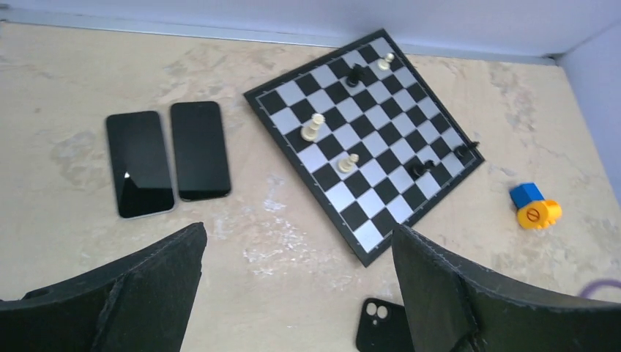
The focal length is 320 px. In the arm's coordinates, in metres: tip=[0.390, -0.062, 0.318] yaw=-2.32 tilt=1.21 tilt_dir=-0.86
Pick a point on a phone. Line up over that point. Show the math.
Phone: at (203, 177)
Where the gripper would land: (246, 271)
Error right in the image ≈ -0.068 m
Error up in the image ≈ 0.123 m
Image right, in the arm's axes = (cos(yaw), sin(yaw)) = (cos(-2.32), sin(-2.32)) = (-0.681, -0.732)
Image up, in the arm's axes = (-sin(yaw), cos(yaw)) = (0.732, -0.681)
Move = error right · image right + error up · image up = -0.068 · (-0.681, -0.732) + 0.123 · (0.732, -0.681) = (0.136, -0.034) m
Target = tip + move = (0.390, -0.062) + (0.136, -0.034) = (0.526, -0.096) m
Length of the move = √(0.136² + (-0.034)²) = 0.140 m
Lined up already (within 0.02 m)? 0.140 ≥ 0.02, so no
